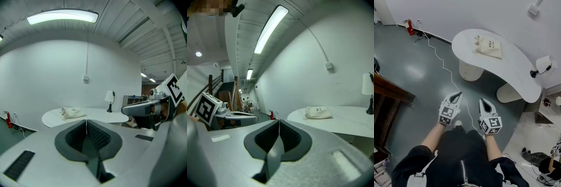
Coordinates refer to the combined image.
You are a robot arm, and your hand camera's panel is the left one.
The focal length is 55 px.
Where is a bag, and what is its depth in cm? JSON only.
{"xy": [71, 111], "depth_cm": 66.0}
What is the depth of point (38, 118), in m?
0.882
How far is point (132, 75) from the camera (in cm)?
129.6
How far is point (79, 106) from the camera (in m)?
1.042
